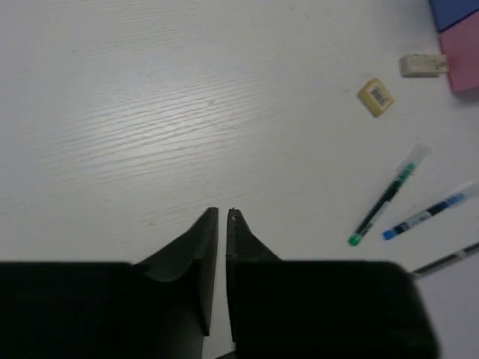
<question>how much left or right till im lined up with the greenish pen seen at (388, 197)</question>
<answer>right by 168 mm</answer>
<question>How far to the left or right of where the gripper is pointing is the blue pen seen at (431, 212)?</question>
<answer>right by 224 mm</answer>
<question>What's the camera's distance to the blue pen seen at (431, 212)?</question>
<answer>323 mm</answer>
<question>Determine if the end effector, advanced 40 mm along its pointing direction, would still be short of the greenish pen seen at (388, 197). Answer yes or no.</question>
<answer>yes</answer>
